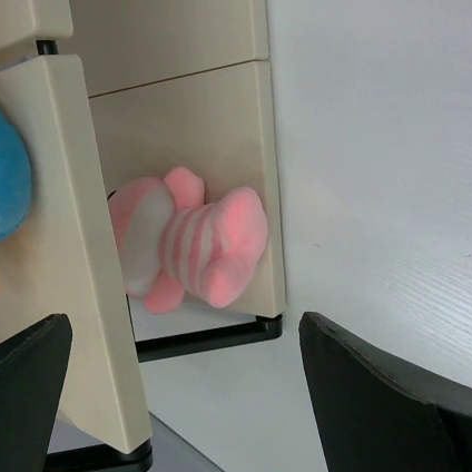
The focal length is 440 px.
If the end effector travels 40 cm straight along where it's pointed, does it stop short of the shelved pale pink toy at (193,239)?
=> No.
